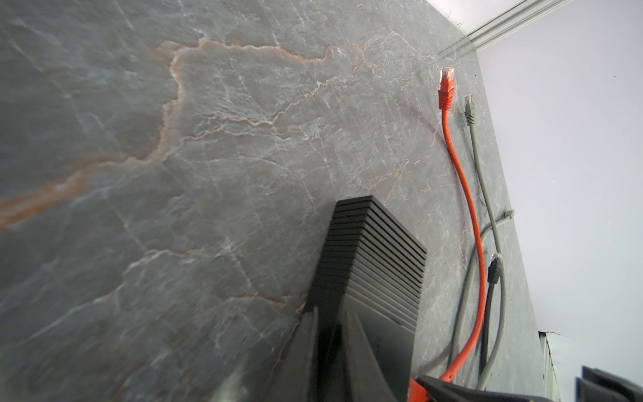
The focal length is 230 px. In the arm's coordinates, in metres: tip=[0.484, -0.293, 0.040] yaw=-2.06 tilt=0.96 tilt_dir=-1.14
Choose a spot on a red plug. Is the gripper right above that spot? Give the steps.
Red plug: at (447, 85)
Spot straight below the gripper: (323, 328)
Offset right in the image: about 0.170 m
Offset up in the image: about 0.194 m
Image right, in the arm's axes = (cos(yaw), sin(yaw)) = (cos(-2.06), sin(-2.06)) = (-0.470, -0.883)
Image up, in the arm's axes = (-sin(yaw), cos(yaw)) = (0.883, -0.470)
Move = offset right * image right + offset up * image up = 0.170 * (-0.470, -0.883) + 0.194 * (0.883, -0.470) = (0.091, -0.241) m
New position = tip + move = (0.484, -0.293) + (0.091, -0.241) = (0.575, -0.534) m
Distance to move = sqrt(0.091^2 + (-0.241)^2) = 0.258 m
Lined up (within 0.02 m)? 0.258 >= 0.02, so no
